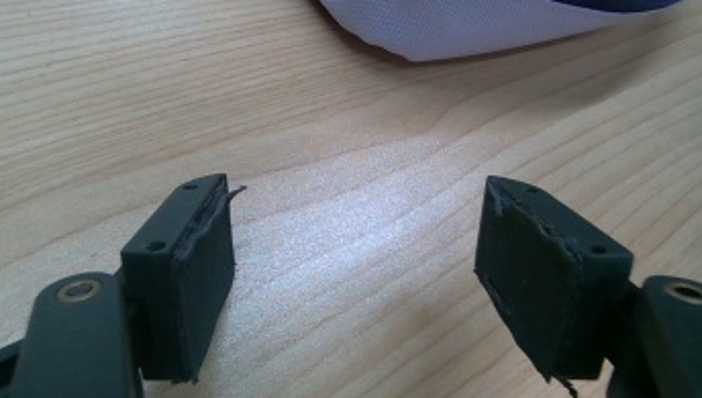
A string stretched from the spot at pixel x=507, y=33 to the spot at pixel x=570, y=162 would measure 4.9cm.
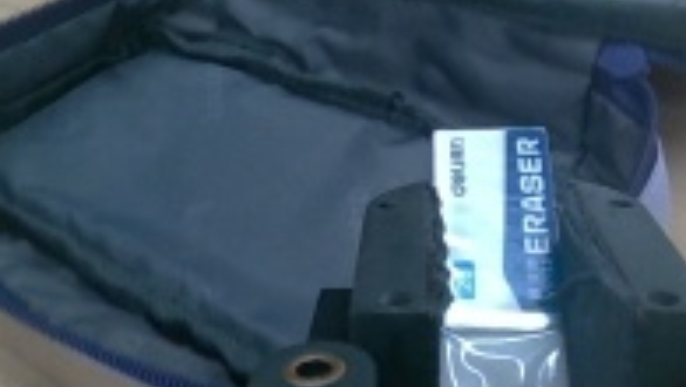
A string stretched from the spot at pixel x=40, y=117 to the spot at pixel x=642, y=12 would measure 19.7cm.
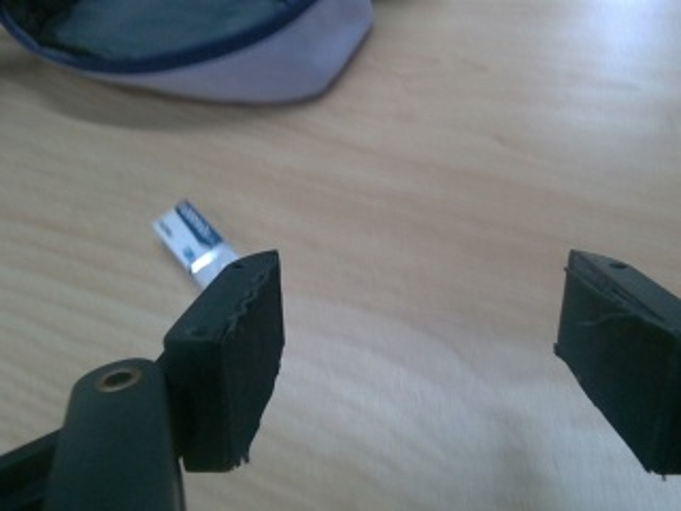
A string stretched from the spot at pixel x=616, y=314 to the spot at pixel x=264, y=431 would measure 11.0cm.
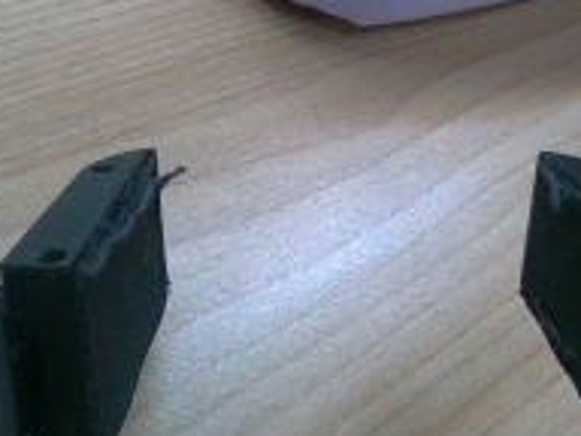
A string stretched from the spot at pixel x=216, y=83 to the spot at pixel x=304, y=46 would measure 2.6cm.
